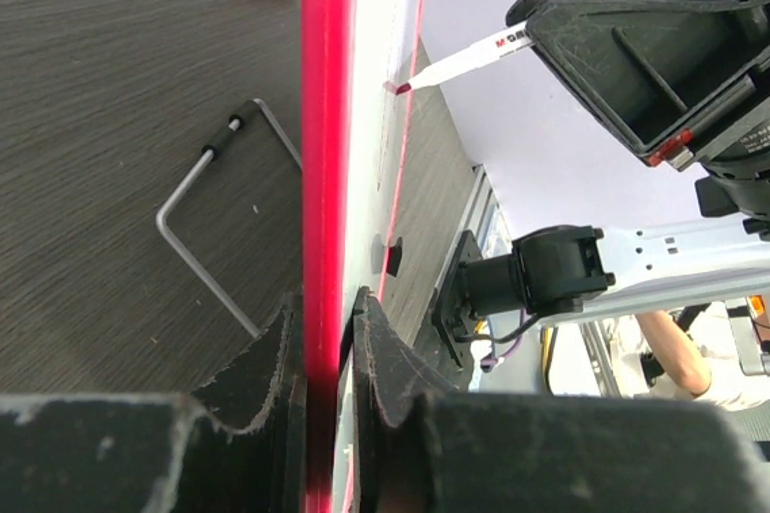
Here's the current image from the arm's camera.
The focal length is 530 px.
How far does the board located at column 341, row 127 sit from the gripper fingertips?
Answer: 0.086 m.
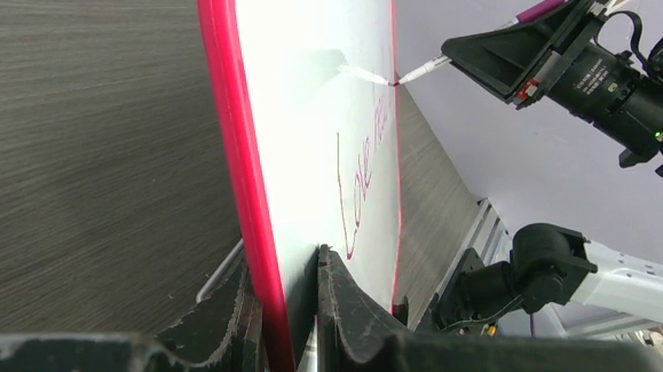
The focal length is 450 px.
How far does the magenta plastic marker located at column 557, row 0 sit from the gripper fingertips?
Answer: 0.397 m.
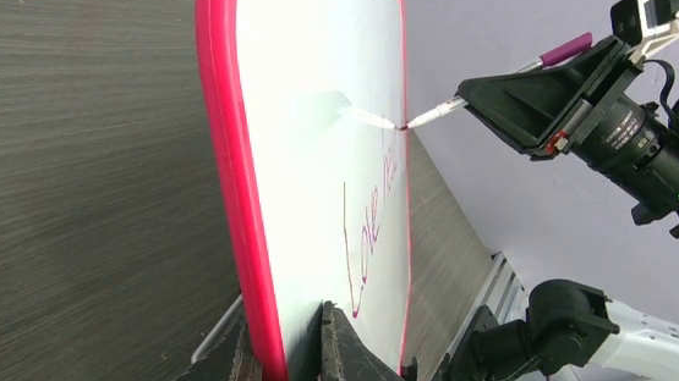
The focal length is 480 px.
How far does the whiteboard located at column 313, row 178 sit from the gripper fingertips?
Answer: 0.043 m.
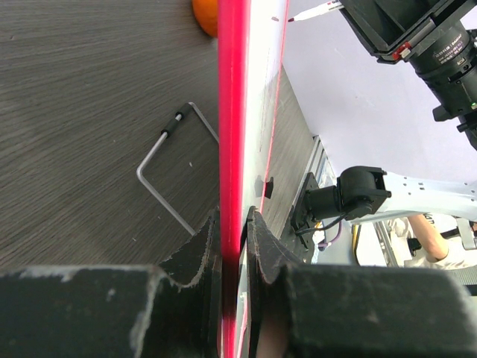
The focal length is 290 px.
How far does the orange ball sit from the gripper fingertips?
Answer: 0.359 m.
